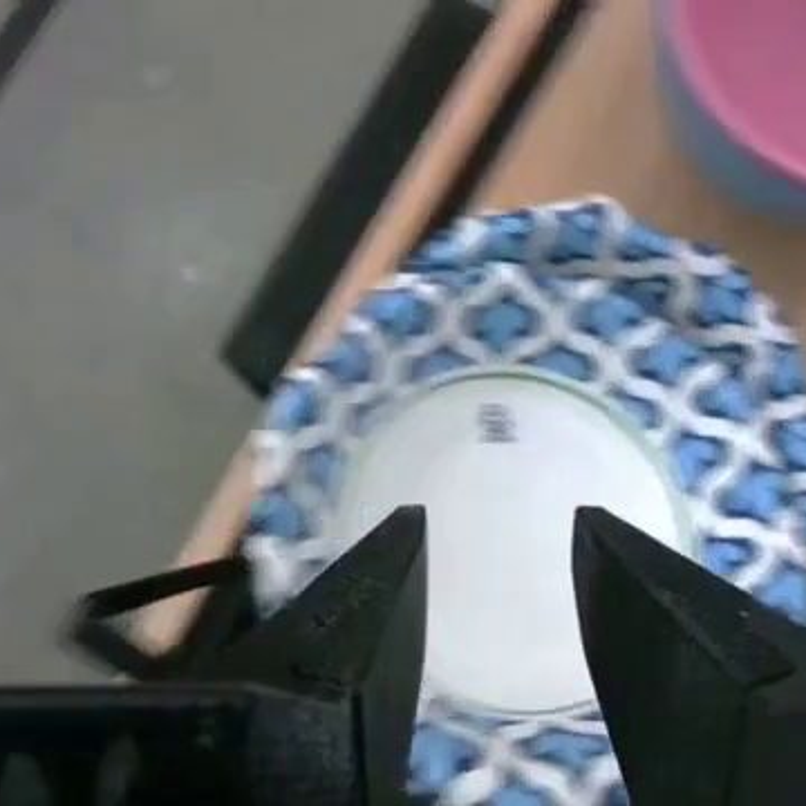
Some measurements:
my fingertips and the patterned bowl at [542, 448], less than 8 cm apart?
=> No
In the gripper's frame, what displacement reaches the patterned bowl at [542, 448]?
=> Right by 3.3 cm / down by 6.2 cm / forward by 17.9 cm
